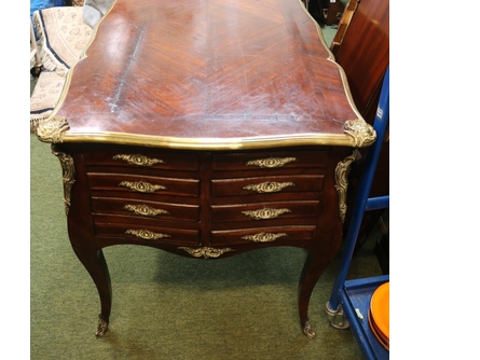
the cabinet drawer @ (270, 161) depth value = 1.53 meters
